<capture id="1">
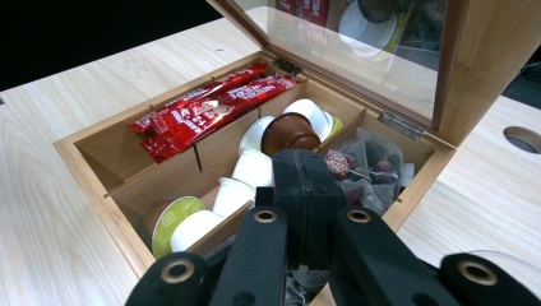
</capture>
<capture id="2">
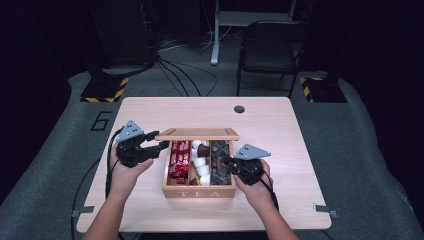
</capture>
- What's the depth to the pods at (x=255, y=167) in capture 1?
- 23.3 cm
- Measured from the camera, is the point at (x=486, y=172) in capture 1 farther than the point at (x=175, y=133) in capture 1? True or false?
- true
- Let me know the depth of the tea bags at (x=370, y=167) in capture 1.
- 22.8 cm
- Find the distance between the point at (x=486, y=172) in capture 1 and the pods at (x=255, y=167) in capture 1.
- 26.3 cm
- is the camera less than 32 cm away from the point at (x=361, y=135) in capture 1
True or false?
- true
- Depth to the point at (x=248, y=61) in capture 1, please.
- 31.0 cm
